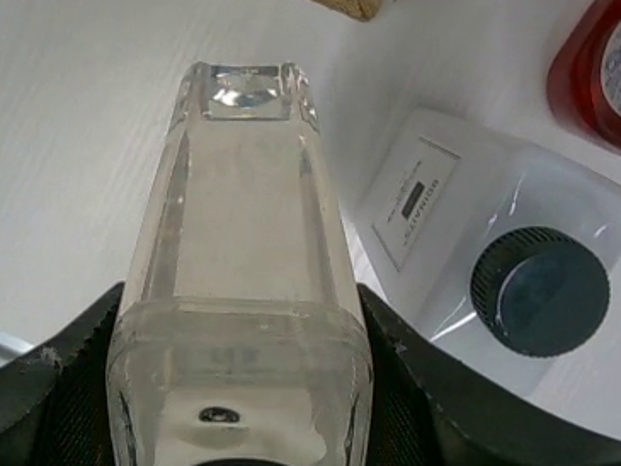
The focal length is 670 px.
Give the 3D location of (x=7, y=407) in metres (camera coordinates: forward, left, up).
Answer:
(0.078, 0.036, -0.021)

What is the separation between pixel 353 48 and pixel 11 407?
0.30 meters

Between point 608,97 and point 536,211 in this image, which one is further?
point 608,97

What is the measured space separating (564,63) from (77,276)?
281 millimetres

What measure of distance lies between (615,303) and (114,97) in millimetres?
298

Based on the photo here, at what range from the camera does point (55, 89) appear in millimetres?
340

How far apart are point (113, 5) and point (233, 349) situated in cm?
28.2

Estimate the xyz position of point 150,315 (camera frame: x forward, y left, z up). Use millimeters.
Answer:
(104, 25, -13)

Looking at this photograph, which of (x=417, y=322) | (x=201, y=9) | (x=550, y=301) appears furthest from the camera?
(x=201, y=9)

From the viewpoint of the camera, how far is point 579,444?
0.228 ft

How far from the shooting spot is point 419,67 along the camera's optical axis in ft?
1.14

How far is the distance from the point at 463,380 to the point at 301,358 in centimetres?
2.4

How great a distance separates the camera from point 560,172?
19.7 centimetres

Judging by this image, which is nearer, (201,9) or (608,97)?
(608,97)

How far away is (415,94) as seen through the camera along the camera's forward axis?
35.1cm

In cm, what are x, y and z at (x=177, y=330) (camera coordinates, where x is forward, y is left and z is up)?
(10.2, 2.0, -1.5)

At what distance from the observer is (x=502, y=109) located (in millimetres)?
356

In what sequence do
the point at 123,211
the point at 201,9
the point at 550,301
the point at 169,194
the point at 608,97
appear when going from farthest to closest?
the point at 123,211 > the point at 201,9 > the point at 608,97 > the point at 550,301 > the point at 169,194

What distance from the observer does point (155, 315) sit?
0.10m

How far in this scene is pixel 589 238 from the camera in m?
0.20

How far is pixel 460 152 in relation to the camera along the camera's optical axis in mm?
239

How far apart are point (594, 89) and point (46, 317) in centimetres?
30.8

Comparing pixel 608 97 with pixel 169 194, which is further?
pixel 608 97
